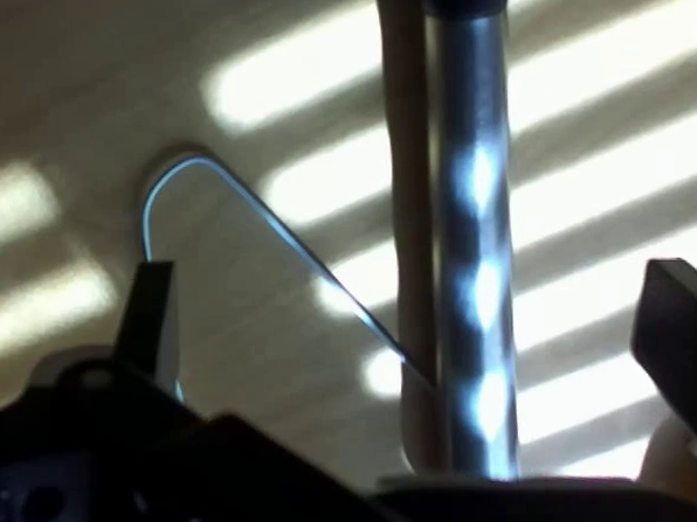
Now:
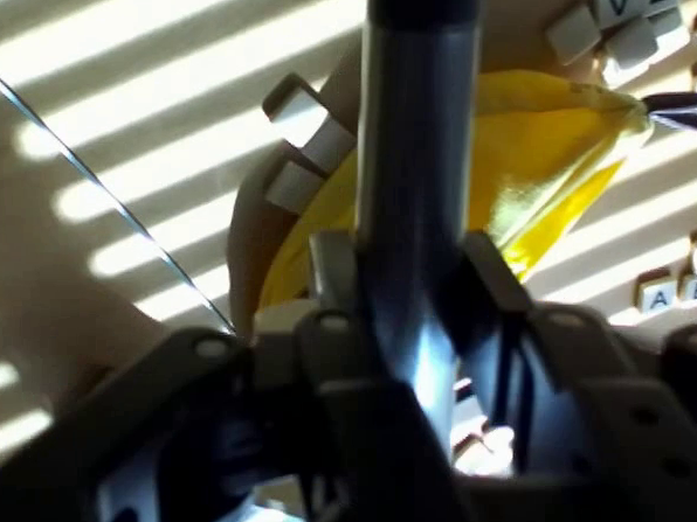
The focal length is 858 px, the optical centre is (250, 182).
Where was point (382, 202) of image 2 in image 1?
moved
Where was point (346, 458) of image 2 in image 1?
on the gripper
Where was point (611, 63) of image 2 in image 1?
out of view
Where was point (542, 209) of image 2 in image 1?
out of view
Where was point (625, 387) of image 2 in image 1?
on the gripper
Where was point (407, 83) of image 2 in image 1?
moved
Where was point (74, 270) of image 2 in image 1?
out of view
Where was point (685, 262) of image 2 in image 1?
out of view
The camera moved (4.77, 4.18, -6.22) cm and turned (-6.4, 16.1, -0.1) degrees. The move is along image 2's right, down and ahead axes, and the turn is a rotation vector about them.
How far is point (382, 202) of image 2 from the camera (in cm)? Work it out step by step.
In image 1: it moved, so can't triangulate
Depth by eye ~ 15.1 cm
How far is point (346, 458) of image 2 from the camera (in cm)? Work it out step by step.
In image 1: it moves with the camera, so can't triangulate
Depth by eye ~ 9.1 cm
